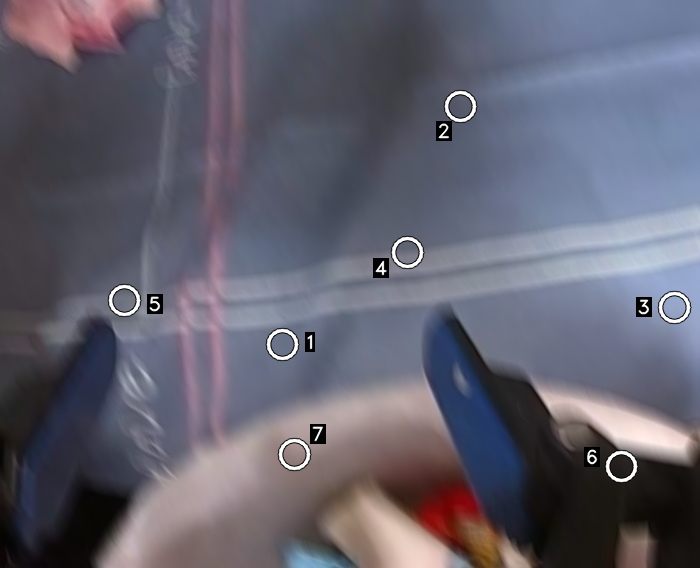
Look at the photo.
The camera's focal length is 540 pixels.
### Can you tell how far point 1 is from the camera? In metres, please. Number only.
0.237

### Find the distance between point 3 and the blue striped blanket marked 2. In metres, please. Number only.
0.142

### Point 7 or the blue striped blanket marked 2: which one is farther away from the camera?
blue striped blanket marked 2

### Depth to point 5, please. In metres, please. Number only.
0.258

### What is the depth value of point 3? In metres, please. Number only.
0.208

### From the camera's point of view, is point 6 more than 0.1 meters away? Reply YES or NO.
NO

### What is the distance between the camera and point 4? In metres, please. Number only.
0.237

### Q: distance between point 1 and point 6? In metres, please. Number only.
0.178

